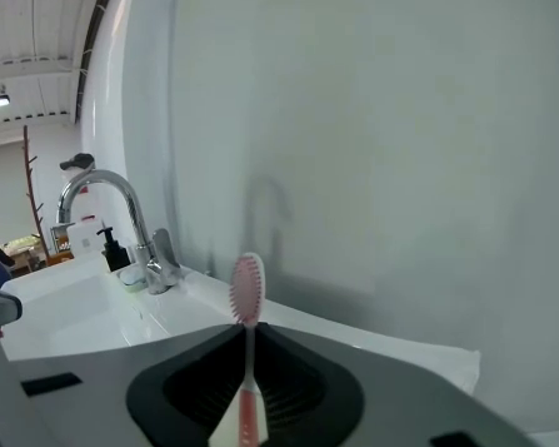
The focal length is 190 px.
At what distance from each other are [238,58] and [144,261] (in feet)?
1.672

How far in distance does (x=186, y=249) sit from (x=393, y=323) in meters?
0.639

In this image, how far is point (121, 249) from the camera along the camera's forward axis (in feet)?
1.524

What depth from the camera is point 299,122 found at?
32.8cm

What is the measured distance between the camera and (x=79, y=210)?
0.991 metres

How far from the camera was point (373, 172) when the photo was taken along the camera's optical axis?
0.283m

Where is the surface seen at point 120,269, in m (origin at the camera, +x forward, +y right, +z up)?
(0.442, -0.475, -0.138)

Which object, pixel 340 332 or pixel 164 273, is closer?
pixel 340 332

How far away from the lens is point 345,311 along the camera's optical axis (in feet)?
1.136

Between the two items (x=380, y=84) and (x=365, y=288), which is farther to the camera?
(x=365, y=288)

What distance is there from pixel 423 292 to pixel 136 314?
0.551 metres

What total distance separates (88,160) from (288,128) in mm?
1646

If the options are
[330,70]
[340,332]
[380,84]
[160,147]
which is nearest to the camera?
[340,332]

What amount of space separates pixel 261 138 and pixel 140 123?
1.508 ft

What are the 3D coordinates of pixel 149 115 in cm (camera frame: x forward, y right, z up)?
(50.7, -43.2, 37.7)

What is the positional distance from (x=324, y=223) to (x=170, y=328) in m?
0.326

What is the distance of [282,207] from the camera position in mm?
384

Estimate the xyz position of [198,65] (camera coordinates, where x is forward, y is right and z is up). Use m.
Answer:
(0.436, -0.225, 0.473)

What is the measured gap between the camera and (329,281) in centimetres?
35.6

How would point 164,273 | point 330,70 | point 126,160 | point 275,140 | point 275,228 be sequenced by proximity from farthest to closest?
point 126,160
point 275,228
point 275,140
point 164,273
point 330,70

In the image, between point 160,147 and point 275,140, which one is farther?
point 160,147

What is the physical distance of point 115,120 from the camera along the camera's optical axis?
18.76 inches

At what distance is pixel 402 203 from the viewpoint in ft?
0.883
